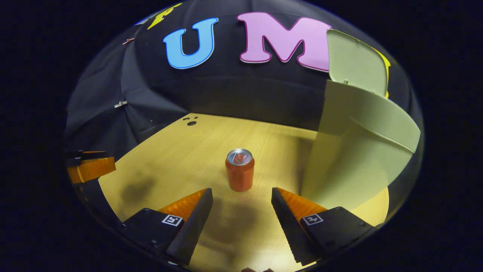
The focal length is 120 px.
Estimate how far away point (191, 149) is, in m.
0.434
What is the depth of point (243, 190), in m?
0.278
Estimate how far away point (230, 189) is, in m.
0.291
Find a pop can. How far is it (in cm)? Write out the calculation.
Location: (239, 170)
Edge pixels: (226, 170), (253, 170)
Size in the image = 253 - 226 = 27 px
Real size: about 5.4 cm
Distance = focal length * real size / size in the image = 120 * 5.4 / 27 = 24.0 cm
